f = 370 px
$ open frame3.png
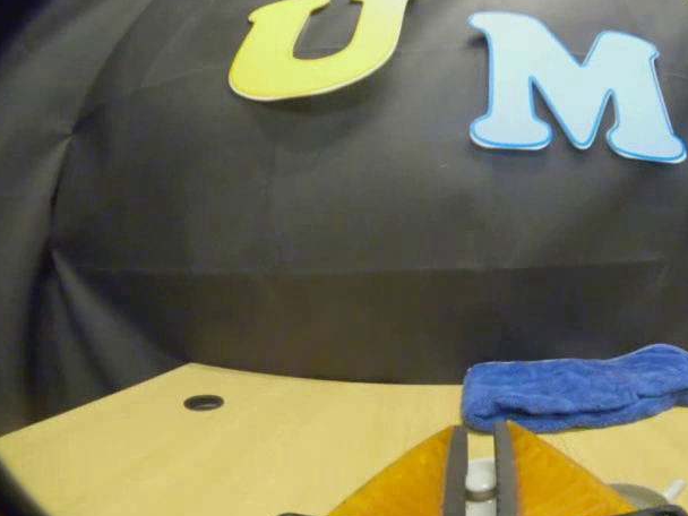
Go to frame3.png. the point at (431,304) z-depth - 470 mm
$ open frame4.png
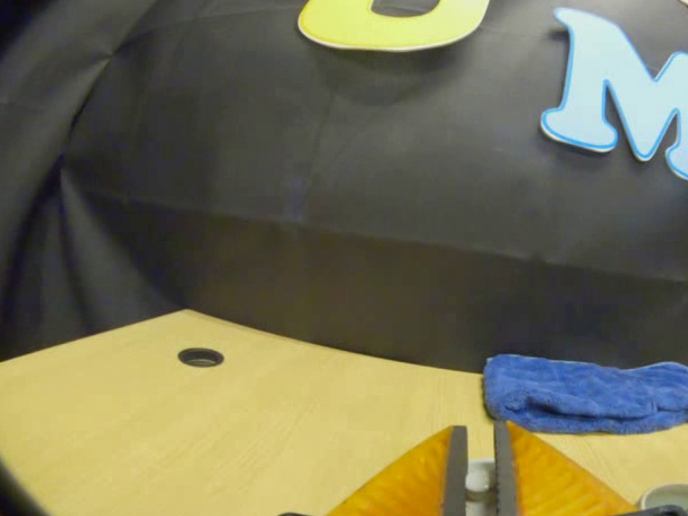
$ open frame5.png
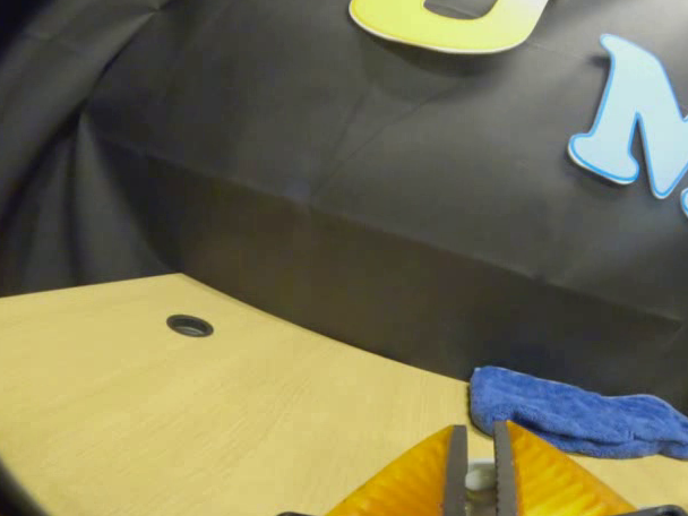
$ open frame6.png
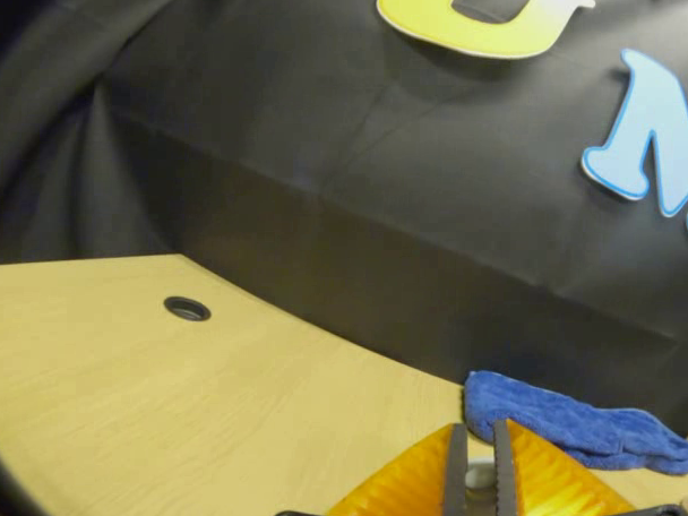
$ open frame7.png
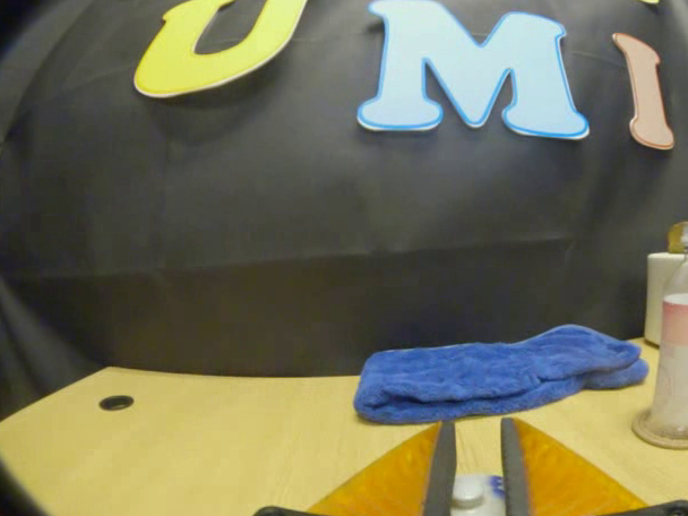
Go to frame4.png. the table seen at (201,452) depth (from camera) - 214 mm
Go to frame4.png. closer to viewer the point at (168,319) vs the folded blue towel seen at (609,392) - The folded blue towel seen at (609,392)
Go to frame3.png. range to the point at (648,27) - 381 mm
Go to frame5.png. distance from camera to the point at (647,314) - 378 mm
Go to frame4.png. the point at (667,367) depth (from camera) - 348 mm
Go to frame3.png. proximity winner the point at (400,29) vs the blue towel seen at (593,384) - The blue towel seen at (593,384)
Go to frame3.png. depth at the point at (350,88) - 518 mm
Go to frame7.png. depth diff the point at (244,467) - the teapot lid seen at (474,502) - 176 mm
